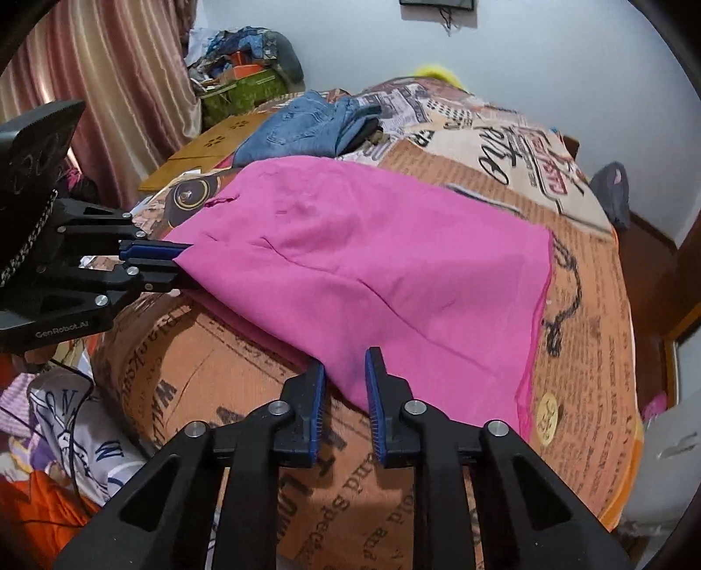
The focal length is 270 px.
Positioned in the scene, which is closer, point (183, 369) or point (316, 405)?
point (316, 405)

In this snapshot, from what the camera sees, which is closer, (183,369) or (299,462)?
(299,462)

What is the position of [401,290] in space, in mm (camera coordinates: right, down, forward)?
(32, 0, 145)

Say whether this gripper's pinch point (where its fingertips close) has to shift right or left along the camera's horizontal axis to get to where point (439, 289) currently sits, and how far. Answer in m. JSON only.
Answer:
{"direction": "right", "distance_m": 0.055}

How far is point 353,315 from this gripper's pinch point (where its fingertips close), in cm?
2.6

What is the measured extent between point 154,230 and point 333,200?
1.014 feet

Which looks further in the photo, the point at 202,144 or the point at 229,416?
the point at 202,144

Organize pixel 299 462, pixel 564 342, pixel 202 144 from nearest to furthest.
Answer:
pixel 299 462
pixel 564 342
pixel 202 144

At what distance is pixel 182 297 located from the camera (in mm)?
167

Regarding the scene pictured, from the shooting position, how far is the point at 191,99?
1.218 metres

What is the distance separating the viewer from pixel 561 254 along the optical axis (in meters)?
0.255

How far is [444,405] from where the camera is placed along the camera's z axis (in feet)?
0.388

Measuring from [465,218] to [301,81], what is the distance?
1803 millimetres

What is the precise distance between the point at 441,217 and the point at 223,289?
0.173 meters

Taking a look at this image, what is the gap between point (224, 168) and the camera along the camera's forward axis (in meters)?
0.503

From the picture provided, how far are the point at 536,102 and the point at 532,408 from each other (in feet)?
5.320

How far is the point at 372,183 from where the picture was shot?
22.7 centimetres

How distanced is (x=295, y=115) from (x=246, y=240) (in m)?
0.433

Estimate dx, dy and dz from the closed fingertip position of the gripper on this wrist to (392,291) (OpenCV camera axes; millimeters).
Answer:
(26, -37, 15)

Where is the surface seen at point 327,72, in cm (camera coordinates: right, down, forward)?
(-9.5, -137.3, 128.7)

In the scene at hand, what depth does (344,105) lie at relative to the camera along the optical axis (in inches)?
17.97

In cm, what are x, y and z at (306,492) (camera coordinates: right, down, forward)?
(-1.5, 8.4, 9.0)

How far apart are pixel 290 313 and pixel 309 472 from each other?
0.074 m

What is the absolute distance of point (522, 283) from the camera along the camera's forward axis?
0.588 ft

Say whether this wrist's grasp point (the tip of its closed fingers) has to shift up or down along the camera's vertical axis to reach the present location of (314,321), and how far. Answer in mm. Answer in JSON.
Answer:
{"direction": "up", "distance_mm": 23}

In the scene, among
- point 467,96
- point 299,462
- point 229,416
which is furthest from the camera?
point 467,96

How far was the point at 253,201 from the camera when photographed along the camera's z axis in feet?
0.704
